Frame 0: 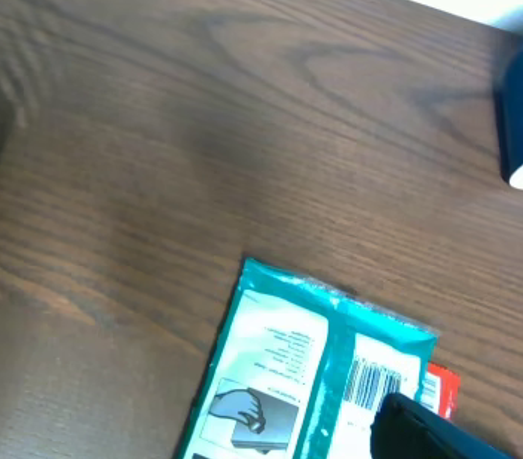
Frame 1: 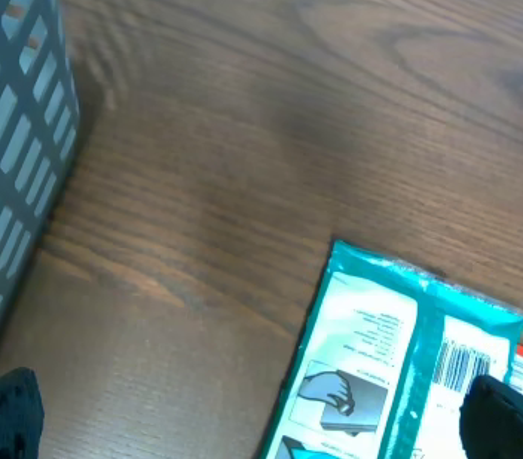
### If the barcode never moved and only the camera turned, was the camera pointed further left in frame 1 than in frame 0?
Yes.

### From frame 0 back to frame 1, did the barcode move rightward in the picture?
Yes.

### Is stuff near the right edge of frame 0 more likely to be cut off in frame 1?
Yes.

